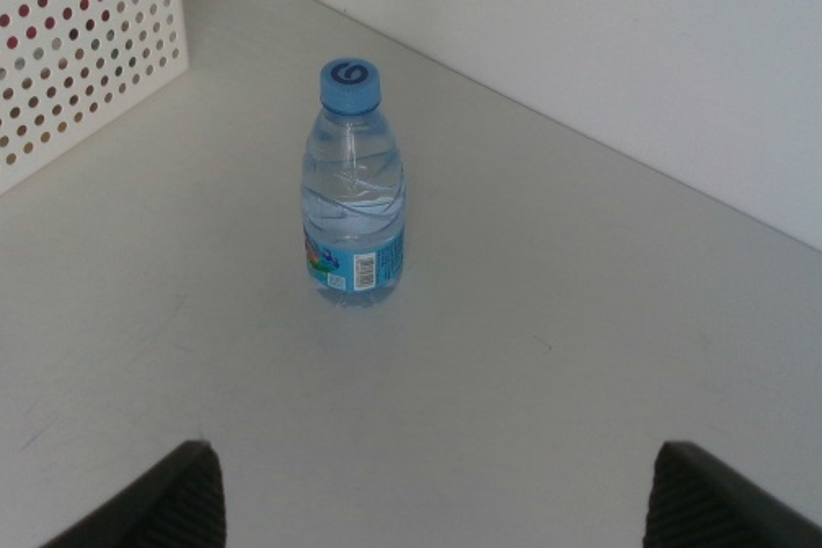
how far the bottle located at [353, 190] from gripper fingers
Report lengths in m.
Approx. 0.305 m.

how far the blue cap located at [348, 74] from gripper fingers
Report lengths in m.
Approx. 0.305 m.

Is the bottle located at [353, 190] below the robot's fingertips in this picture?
No.

